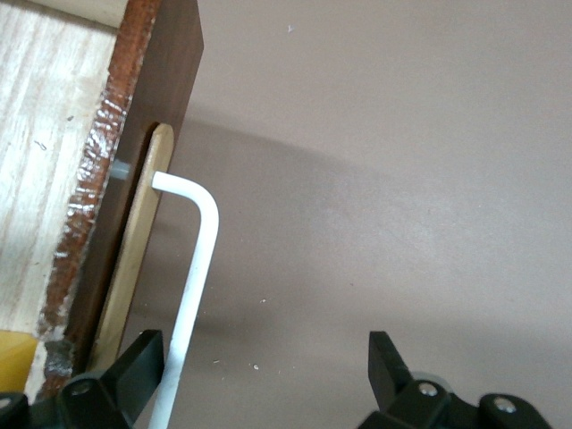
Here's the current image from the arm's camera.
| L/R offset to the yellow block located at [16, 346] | left: 11.0 centimetres |
